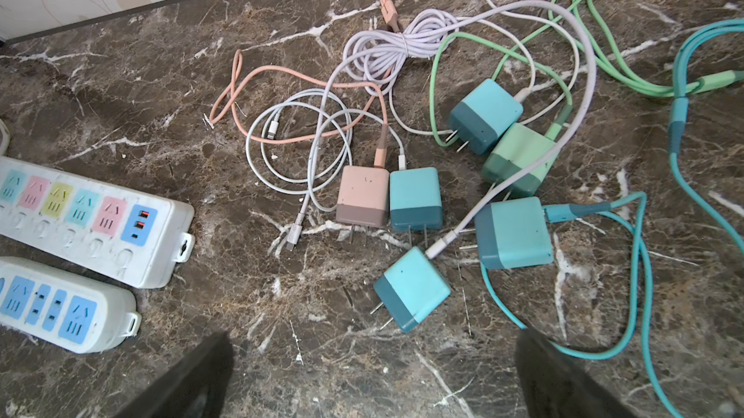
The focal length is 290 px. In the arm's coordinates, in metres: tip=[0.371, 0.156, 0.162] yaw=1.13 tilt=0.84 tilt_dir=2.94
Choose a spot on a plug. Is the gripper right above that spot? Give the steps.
Plug: at (410, 288)
Spot straight below the gripper: (414, 315)
Error right in the picture ≈ -0.002 m
Error up in the picture ≈ 0.017 m
Picture right, in the arm's axes = (cos(yaw), sin(yaw)) = (cos(1.13), sin(1.13)) = (0.427, 0.904)
Picture up, in the arm's axes = (-sin(yaw), cos(yaw)) = (-0.904, 0.427)
Move = error right * picture right + error up * picture up = -0.002 * (0.427, 0.904) + 0.017 * (-0.904, 0.427) = (-0.016, 0.005) m
Target = tip + move = (0.371, 0.156) + (-0.016, 0.005) = (0.355, 0.161) m
Length of the move = sqrt((-0.016)^2 + 0.005^2) = 0.017 m
Lined up (within 0.02 m)? 0.017 < 0.02, so yes
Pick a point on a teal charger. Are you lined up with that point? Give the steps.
Teal charger: at (415, 205)
Spot straight below the gripper: (414, 315)
Error right in the picture ≈ 0.006 m
Error up in the picture ≈ 0.075 m
Picture right, in the arm's axes = (cos(yaw), sin(yaw)) = (cos(1.13), sin(1.13)) = (0.427, 0.904)
Picture up, in the arm's axes = (-sin(yaw), cos(yaw)) = (-0.904, 0.427)
Move = error right * picture right + error up * picture up = 0.006 * (0.427, 0.904) + 0.075 * (-0.904, 0.427) = (-0.065, 0.037) m
Target = tip + move = (0.371, 0.156) + (-0.065, 0.037) = (0.306, 0.193) m
Length of the move = sqrt((-0.065)^2 + 0.037^2) = 0.075 m
Lined up (within 0.02 m)? 0.075 >= 0.02, so no
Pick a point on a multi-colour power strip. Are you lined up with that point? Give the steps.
Multi-colour power strip: at (113, 228)
Spot straight below the gripper: (414, 315)
Error right in the picture ≈ -0.295 m
Error up in the picture ≈ 0.071 m
Picture right, in the arm's axes = (cos(yaw), sin(yaw)) = (cos(1.13), sin(1.13)) = (0.427, 0.904)
Picture up, in the arm's axes = (-sin(yaw), cos(yaw)) = (-0.904, 0.427)
Move = error right * picture right + error up * picture up = -0.295 * (0.427, 0.904) + 0.071 * (-0.904, 0.427) = (-0.190, -0.236) m
Target = tip + move = (0.371, 0.156) + (-0.190, -0.236) = (0.181, -0.080) m
Length of the move = sqrt((-0.190)^2 + (-0.236)^2) = 0.303 m
Lined up (within 0.02 m)? 0.303 >= 0.02, so no
